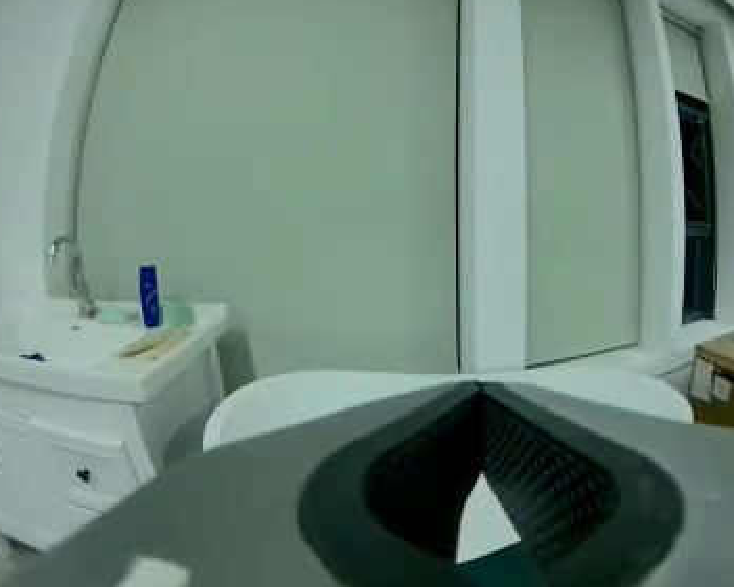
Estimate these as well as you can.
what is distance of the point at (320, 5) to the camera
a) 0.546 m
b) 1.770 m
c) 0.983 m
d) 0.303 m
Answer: c
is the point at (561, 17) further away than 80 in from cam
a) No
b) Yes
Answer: a
